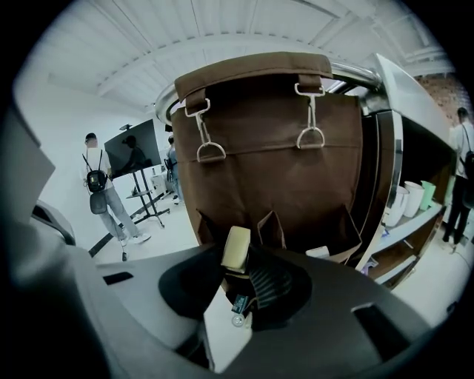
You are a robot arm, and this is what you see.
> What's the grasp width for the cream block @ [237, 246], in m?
0.021 m.
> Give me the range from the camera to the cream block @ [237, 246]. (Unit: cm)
9.4 cm.
